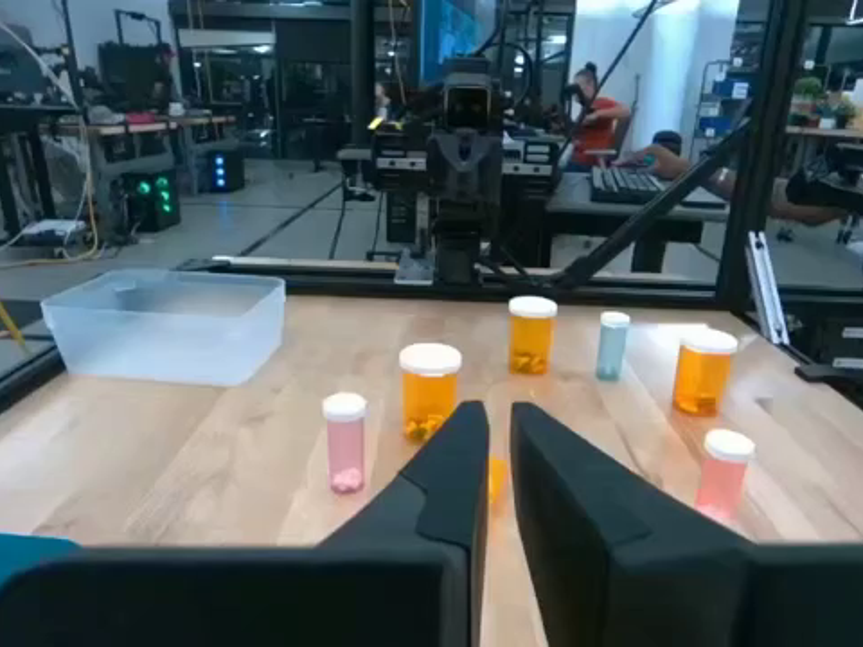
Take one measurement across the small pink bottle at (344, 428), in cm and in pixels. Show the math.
Actual size: about 6.6 cm
Endpoints: (344, 392), (344, 493)
Size in the image = 493 - 392 = 101 px
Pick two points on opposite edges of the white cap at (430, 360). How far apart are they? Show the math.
Actual size: about 4.4 cm
Endpoints: (400, 360), (461, 360)
Size in the image = 461 - 400 = 61 px
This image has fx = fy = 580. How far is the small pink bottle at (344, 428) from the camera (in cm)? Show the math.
Distance = focal length * actual size / size in the image = 580 * 6.6 / 101 = 37.9 cm
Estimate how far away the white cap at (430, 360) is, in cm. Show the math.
Distance = focal length * actual size / size in the image = 580 * 4.4 / 61 = 41.8 cm
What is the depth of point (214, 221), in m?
4.602
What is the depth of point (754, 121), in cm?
67.7
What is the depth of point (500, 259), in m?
0.838
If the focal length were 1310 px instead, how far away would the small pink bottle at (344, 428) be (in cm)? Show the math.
Distance = focal length * actual size / size in the image = 1310 * 6.6 / 101 = 85.6 cm
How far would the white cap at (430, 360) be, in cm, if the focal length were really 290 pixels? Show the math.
Distance = focal length * actual size / size in the image = 290 * 4.4 / 61 = 20.9 cm
